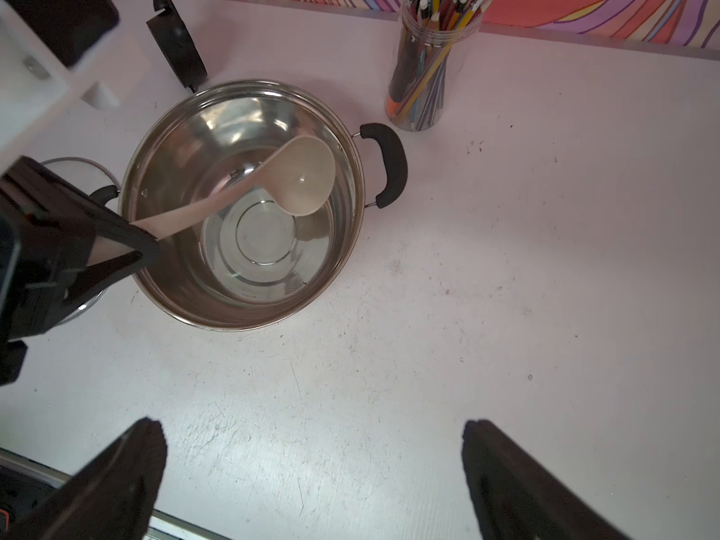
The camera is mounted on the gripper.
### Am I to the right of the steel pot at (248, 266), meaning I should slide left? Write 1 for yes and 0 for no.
1

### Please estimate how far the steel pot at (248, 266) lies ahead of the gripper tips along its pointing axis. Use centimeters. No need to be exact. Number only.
33

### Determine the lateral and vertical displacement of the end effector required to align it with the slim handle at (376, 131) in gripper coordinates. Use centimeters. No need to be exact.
right by 6; up by 6

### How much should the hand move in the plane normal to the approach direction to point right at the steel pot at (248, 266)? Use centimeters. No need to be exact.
left by 10; down by 11

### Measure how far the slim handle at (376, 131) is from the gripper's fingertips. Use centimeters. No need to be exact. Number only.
29

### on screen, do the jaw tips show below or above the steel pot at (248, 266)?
below

